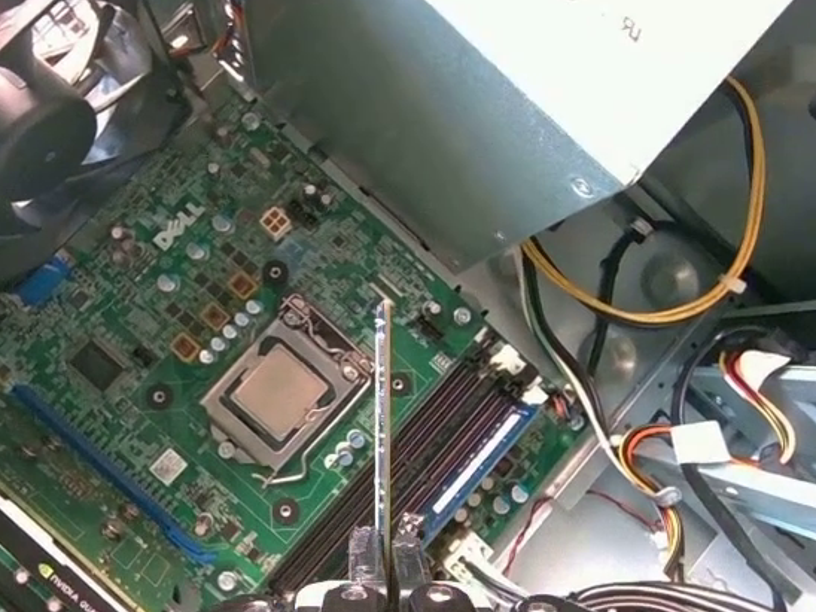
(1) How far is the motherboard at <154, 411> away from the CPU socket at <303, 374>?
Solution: 2.7 inches
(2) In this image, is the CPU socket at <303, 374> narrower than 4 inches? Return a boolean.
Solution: True
